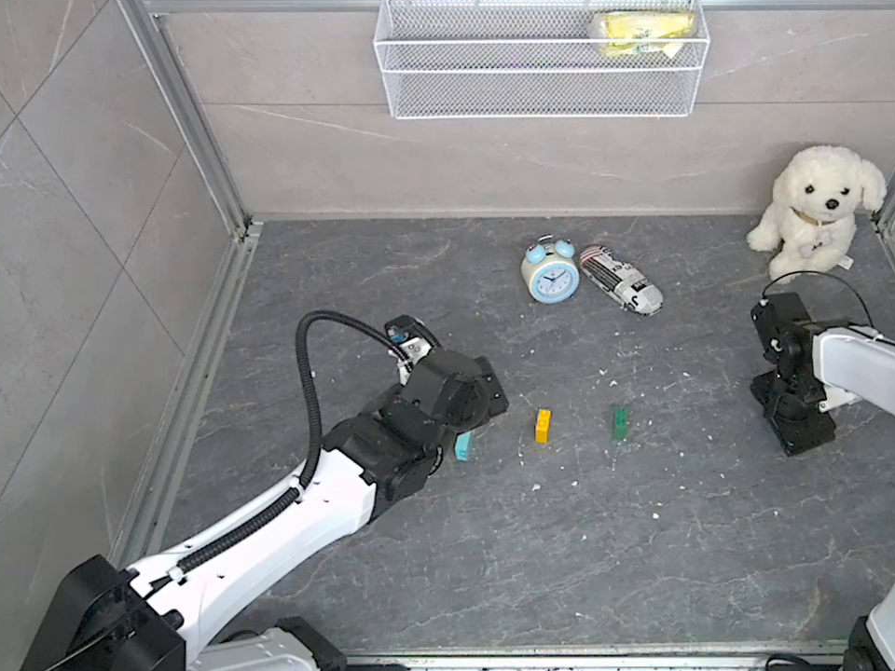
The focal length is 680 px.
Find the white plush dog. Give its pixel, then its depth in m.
(810, 223), 1.063 m
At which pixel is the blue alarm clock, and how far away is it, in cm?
(551, 272), 106.8 cm
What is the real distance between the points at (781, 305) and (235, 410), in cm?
77.0
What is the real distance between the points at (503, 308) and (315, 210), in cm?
42.6
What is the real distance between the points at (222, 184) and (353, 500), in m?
0.821
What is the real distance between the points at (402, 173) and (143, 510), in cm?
64.5
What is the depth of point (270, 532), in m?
0.494
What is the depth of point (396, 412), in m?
0.639
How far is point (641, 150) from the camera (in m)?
1.163
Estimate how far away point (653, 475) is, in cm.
92.3
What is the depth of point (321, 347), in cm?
105.8
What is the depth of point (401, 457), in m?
0.588
